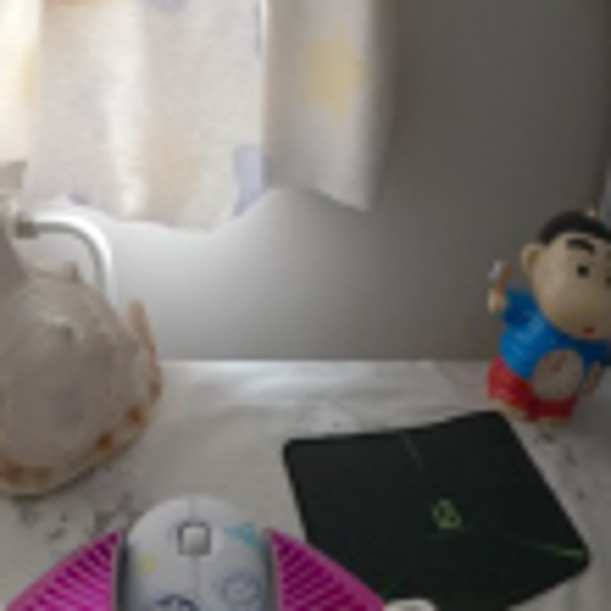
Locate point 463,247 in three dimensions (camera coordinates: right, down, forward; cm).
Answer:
(25.8, -9.6, 75.3)

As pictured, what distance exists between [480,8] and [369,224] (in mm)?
391

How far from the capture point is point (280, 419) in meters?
0.440

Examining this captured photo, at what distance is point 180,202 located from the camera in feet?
1.688

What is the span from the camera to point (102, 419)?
1.143 feet

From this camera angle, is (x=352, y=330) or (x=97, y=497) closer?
(x=97, y=497)

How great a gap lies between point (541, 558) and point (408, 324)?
0.503 m

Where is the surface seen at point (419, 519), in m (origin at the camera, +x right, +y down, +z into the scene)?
(0.099, 0.166, 0.358)

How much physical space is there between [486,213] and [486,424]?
38.3cm

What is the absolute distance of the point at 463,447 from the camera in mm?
440

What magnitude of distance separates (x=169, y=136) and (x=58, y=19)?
0.192 metres

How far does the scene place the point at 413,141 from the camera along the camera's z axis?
663mm

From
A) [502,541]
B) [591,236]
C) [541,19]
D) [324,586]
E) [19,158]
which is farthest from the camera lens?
[541,19]

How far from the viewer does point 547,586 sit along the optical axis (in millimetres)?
307

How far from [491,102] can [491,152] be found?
0.078 m

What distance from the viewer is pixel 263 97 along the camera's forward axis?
0.578 meters

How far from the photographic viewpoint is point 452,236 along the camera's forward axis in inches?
29.21

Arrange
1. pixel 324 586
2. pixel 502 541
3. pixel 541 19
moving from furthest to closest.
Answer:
pixel 541 19 > pixel 502 541 > pixel 324 586

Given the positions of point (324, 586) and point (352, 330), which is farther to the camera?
point (352, 330)

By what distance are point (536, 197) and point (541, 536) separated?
1.835 ft

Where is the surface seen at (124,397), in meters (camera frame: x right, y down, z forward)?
(-0.150, 0.076, 0.382)

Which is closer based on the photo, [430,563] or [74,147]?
[430,563]

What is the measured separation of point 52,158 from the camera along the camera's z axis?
504mm
